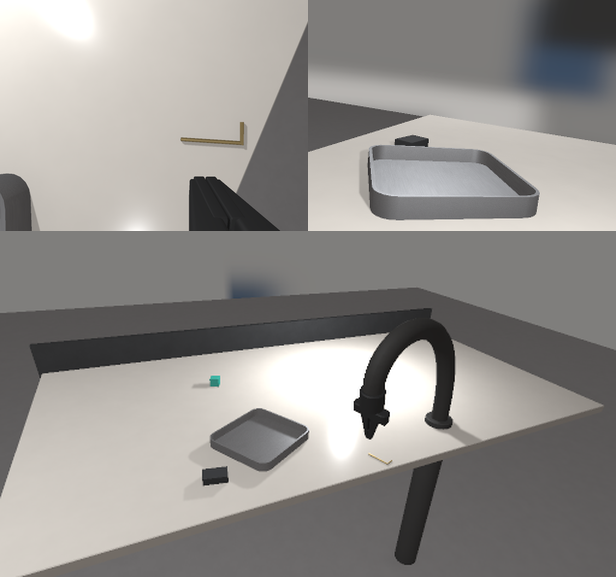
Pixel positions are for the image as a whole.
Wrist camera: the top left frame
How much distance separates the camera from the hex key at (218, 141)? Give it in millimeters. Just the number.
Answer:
165
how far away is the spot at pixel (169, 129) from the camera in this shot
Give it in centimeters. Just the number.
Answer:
17.4
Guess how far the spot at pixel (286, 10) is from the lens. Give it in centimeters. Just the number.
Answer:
17.5
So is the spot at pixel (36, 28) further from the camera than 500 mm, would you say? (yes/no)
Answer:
No.
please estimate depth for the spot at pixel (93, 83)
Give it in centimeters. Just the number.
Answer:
18.7
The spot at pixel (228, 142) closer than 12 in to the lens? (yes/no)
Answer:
Yes.
